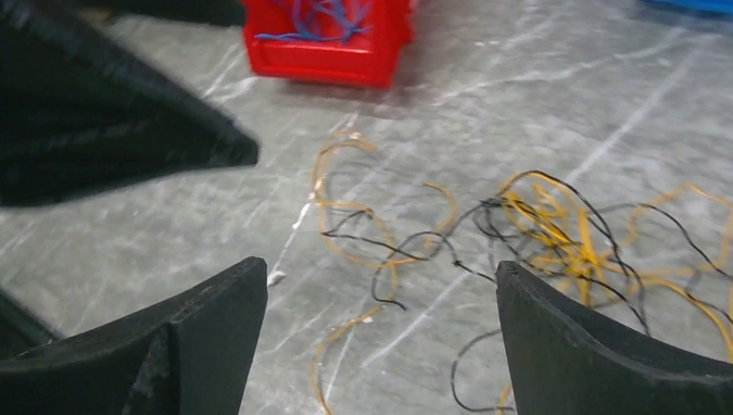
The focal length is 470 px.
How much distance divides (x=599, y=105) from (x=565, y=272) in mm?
121

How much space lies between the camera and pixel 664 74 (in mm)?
314

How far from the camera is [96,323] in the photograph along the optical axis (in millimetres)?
408

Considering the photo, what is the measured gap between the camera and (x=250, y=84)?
1.394 ft

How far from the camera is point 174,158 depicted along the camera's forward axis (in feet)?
0.547

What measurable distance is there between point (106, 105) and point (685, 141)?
328mm

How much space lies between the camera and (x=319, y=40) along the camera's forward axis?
40.3cm

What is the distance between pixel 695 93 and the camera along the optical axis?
30.4 cm

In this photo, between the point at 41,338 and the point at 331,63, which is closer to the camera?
the point at 331,63

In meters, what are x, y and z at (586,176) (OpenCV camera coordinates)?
(0.151, -0.021, 0.313)

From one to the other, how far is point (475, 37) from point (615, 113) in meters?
0.122

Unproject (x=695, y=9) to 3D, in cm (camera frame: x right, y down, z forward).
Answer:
(23.5, -14.2, 31.9)

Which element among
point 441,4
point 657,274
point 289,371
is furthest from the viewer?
point 441,4

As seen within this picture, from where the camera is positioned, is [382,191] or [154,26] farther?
[154,26]

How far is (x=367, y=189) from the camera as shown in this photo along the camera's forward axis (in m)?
0.362

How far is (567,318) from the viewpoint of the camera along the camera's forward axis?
90 millimetres

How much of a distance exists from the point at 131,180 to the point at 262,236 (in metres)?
0.218

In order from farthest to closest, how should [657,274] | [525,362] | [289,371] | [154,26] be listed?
[154,26], [289,371], [657,274], [525,362]

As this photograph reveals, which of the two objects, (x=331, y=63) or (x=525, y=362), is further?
(x=331, y=63)

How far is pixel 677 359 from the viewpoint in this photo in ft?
0.222

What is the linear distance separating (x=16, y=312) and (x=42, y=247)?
2.35 inches

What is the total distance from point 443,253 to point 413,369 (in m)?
0.082

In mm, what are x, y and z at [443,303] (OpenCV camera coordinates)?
(53, 66, 321)
